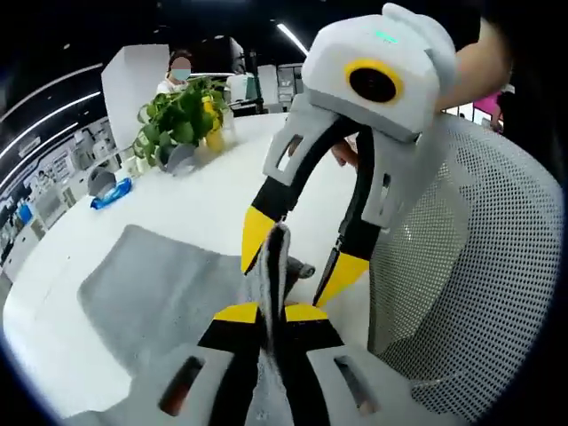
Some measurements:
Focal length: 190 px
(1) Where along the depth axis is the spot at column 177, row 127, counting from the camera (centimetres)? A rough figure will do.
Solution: 48 centimetres
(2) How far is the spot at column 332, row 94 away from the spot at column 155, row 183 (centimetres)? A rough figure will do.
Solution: 56 centimetres
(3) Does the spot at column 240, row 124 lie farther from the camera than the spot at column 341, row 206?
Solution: Yep
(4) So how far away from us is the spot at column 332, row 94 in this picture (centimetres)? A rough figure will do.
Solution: 8 centimetres
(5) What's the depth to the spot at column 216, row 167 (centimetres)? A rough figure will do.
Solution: 50 centimetres
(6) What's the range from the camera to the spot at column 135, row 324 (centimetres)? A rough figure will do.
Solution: 14 centimetres
